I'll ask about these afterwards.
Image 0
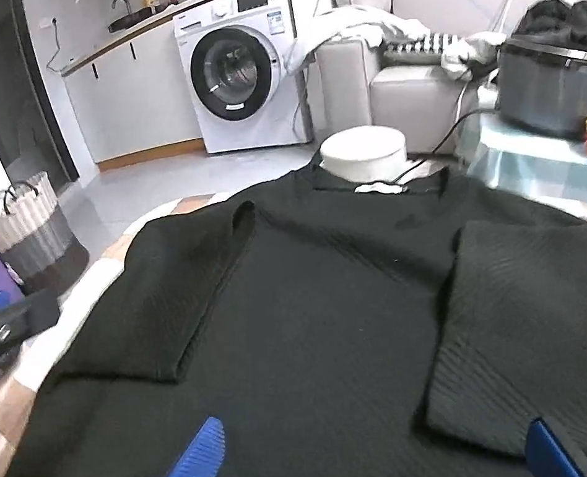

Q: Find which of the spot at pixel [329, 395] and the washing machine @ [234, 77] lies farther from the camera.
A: The washing machine @ [234, 77]
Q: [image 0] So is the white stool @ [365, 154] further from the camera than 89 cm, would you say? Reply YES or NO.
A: YES
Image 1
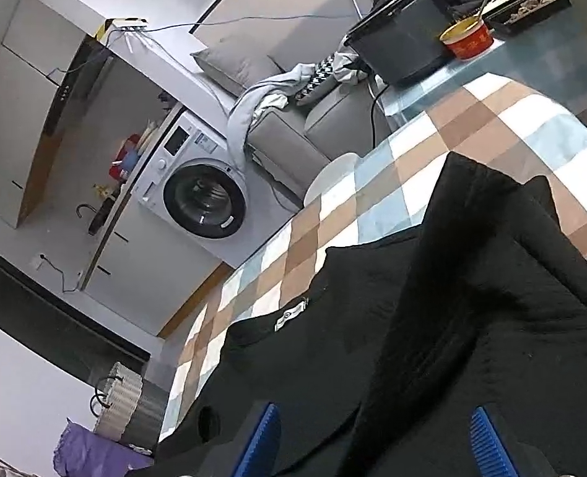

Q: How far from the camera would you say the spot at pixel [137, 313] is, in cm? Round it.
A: About 303 cm
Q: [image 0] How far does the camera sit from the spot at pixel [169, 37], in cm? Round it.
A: About 200 cm
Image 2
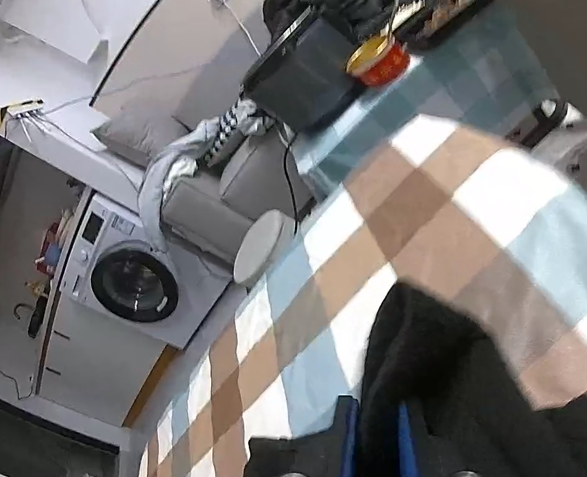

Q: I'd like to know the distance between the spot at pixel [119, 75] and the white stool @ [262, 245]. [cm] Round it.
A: About 148 cm
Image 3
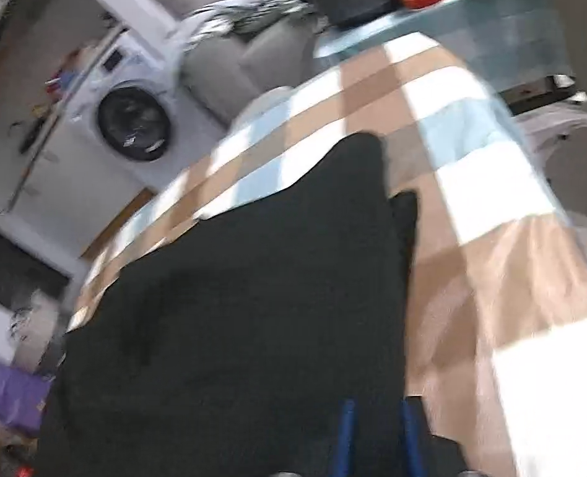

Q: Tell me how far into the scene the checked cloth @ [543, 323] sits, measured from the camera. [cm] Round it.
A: About 13 cm
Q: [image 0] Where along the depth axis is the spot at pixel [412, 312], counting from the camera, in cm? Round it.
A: About 29 cm
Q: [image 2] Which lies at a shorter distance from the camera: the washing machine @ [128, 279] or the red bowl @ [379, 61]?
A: The red bowl
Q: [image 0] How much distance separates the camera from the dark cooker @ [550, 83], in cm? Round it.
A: About 67 cm
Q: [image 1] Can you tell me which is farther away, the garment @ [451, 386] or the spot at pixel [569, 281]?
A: The garment @ [451, 386]
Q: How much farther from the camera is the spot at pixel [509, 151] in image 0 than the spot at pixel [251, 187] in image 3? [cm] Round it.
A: 34 cm
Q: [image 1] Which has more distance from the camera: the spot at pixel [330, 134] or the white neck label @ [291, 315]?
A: The spot at pixel [330, 134]
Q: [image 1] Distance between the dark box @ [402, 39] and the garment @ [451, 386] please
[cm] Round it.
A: About 94 cm
